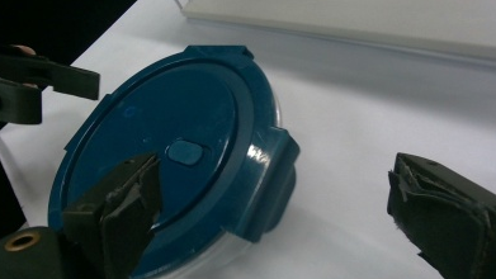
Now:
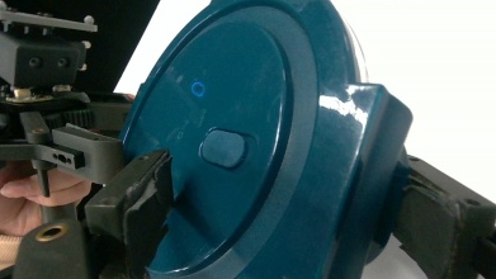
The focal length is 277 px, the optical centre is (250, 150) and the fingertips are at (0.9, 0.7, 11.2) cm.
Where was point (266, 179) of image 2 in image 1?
[214, 174]
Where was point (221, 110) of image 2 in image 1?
[187, 128]
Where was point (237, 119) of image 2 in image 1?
[199, 135]
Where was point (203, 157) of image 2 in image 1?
[168, 157]
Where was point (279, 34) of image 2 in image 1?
[233, 88]
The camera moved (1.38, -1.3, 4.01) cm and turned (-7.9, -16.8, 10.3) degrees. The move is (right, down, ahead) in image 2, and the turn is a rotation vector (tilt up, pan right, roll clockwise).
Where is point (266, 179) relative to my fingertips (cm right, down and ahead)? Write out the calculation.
Same point in image 1: (214, 174)
Lens distortion: small
With the camera's turn undone = (214, 174) rotated by (7.9, 16.8, -10.3) degrees = (297, 134)
Parallax in y = 134 - 179 = -45 px
Pixels from centre = 134 - 150 = -16 px
Depth = (focal length * move down - pixels from centre * move ahead) / parallax = (277 * (-1.3) - (-16) * 4.01) / (-45) = (-360.1 - (-64.16)) / (-45) = -295.94 / (-45) = 6.6 cm
Right of the camera = (x - centre x) * depth / focal length = (266 - 250) * 6.6 / 277 = 0.4 cm
Down from the camera = (y - centre y) * depth / focal length = (179 - 150) * 6.6 / 277 = 0.7 cm
Offset = (right, down, depth) - fingertips = (0.4, 0.7, 6.6) - (0.9, 0.7, 11.2) = (-0.5, 0.0, -4.6) cm
Would the fingertips close on that exact spot? maybe
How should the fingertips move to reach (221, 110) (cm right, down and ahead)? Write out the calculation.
Same point in image 1: (187, 128)
Lens distortion: small
With the camera's turn undone = (187, 128) rotated by (7.9, 16.8, -10.3) degrees = (262, 94)
Parallax in x = 262 - 221 = 41 px
Pixels from centre = 262 - 250 = 12 px
Depth = (focal length * move right - pixels from centre * move ahead) / parallax = (277 * 1.38 - 12 * 4.01) / 41 = (382.26 - 48.12) / 41 = 334.14 / 41 = 8.1 cm
Right of the camera = (x - centre x) * depth / focal length = (221 - 250) * 8.1 / 277 = -0.8 cm
Down from the camera = (y - centre y) * depth / focal length = (110 - 150) * 8.1 / 277 = -1.2 cm
Offset = (right, down, depth) - fingertips = (-0.8, -1.2, 8.1) - (0.9, 0.7, 11.2) = (-1.7, -1.9, -3.1) cm
Would the fingertips close on that exact spot? no
